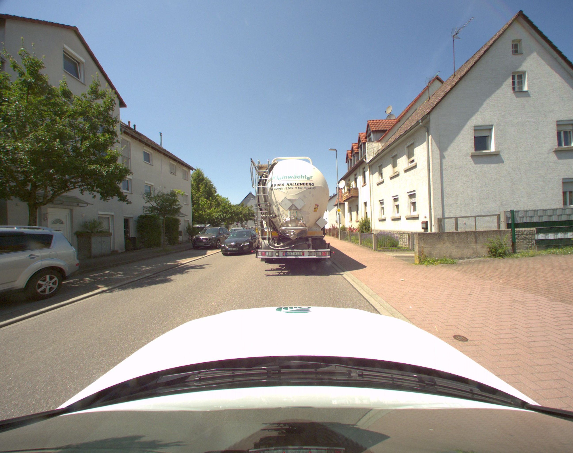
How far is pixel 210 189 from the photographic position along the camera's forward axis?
147 ft

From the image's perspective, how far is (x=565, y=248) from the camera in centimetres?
701

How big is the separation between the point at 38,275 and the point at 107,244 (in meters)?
8.42

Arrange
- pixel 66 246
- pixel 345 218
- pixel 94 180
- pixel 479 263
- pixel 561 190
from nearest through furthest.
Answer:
pixel 66 246 → pixel 479 263 → pixel 94 180 → pixel 561 190 → pixel 345 218

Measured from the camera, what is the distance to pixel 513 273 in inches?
203

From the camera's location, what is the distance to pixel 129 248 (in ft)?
45.2

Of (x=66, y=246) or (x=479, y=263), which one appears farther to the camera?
(x=479, y=263)

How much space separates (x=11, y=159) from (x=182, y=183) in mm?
18118

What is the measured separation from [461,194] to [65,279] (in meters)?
15.6

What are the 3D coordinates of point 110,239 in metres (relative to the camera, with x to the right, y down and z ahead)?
(-10.33, 0.83, 12.30)

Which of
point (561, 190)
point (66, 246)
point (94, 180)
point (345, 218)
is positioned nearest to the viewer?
point (66, 246)

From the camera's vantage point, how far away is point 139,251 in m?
13.9

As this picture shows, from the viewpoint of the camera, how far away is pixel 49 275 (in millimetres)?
5077

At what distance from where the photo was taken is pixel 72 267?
18.7 feet

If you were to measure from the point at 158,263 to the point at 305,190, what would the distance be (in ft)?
26.0

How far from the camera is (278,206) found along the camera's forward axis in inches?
267

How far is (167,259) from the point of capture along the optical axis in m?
11.2

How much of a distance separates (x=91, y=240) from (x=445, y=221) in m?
18.2

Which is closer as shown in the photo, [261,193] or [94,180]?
[261,193]

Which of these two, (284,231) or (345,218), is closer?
(284,231)

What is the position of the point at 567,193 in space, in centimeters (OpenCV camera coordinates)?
(1393, -156, 1078)

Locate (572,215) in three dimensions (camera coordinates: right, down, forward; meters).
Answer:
(9.57, -0.32, 7.29)

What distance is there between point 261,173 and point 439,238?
6.46 metres
